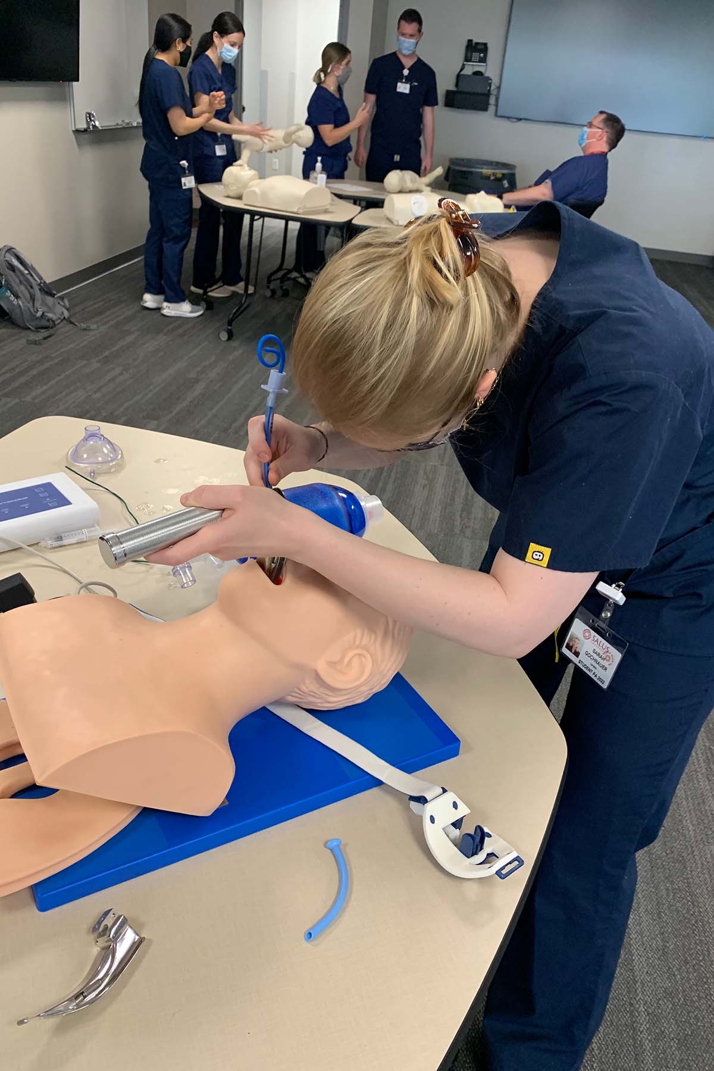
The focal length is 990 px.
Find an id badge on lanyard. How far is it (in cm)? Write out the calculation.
Location: (596, 638)
Edge pixels: (592, 679), (604, 582)
Size in pixels = √((604 − 592)² + (679 − 582)²) = 98 px
Actual size ≈ 11.4 cm
Distance = focal length × actual size / size in pixels = 990 × 11.4 / 98 = 115.2 cm
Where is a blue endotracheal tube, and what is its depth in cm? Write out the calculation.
Location: (272, 385)
Edge pixels: (268, 487), (273, 335)
Size in pixels = √((273 − 268)² + (487 − 335)²) = 152 px
Actual size ≈ 15.2 cm
Distance = focal length × actual size / size in pixels = 990 × 15.2 / 152 = 99.0 cm
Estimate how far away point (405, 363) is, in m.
0.847
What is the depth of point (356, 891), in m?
0.915
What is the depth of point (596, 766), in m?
1.161
